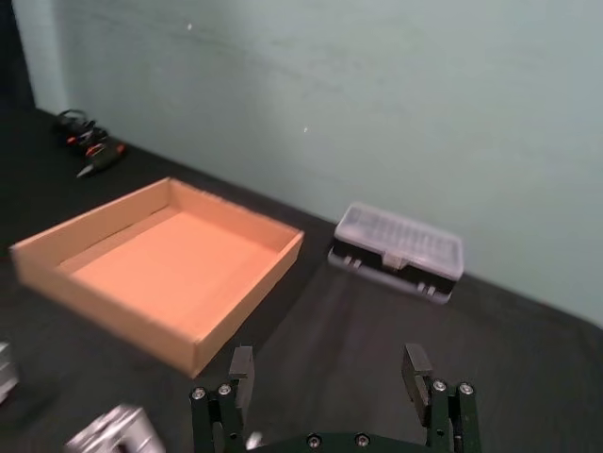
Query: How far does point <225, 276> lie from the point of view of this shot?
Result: 0.406 m
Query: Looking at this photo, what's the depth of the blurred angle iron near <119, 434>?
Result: 0.224 m
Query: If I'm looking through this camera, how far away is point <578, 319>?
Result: 0.478 m
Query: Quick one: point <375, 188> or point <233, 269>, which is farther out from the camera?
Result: point <375, 188>
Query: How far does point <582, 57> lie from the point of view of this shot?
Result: 0.568 m
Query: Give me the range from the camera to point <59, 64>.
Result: 1.005 m
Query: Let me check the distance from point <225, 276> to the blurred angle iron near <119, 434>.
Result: 0.198 m
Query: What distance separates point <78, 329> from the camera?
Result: 0.312 m
